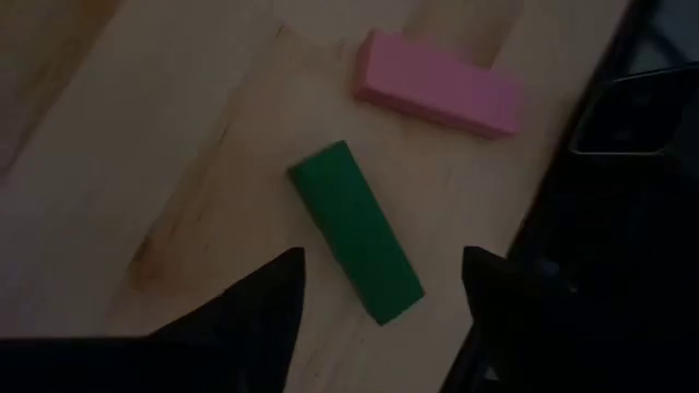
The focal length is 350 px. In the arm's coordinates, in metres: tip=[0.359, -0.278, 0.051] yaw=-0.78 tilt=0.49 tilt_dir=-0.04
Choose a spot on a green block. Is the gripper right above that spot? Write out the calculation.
Green block: pixel (354, 230)
Where the gripper would land: (348, 246)
Error right in the picture ≈ 0.003 m
Error up in the picture ≈ 0.006 m
Picture right, in the arm's axes = (cos(yaw), sin(yaw)) = (cos(-0.78), sin(-0.78)) = (0.711, -0.703)
Picture up, in the arm's axes = (-sin(yaw), cos(yaw)) = (0.703, 0.711)
Move = error right * picture right + error up * picture up = 0.003 * (0.711, -0.703) + 0.006 * (0.703, 0.711) = (0.006, 0.002) m
New position = tip + move = (0.359, -0.278) + (0.006, 0.002) = (0.365, -0.276) m
Length of the move = sqrt(0.006^2 + 0.002^2) = 0.006 m
Lined up (within 0.02 m)? 0.006 < 0.02, so yes
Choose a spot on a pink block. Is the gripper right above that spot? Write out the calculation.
Pink block: pixel (438, 85)
Where the gripper would land: (348, 246)
Error right in the picture ≈ 0.041 m
Error up in the picture ≈ 0.066 m
Picture right, in the arm's axes = (cos(yaw), sin(yaw)) = (cos(-0.78), sin(-0.78)) = (0.711, -0.703)
Picture up, in the arm's axes = (-sin(yaw), cos(yaw)) = (0.703, 0.711)
Move = error right * picture right + error up * picture up = 0.041 * (0.711, -0.703) + 0.066 * (0.703, 0.711) = (0.076, 0.018) m
New position = tip + move = (0.359, -0.278) + (0.076, 0.018) = (0.435, -0.260) m
Length of the move = sqrt(0.076^2 + 0.018^2) = 0.078 m
Lined up (within 0.02 m)? 0.078 >= 0.02, so no
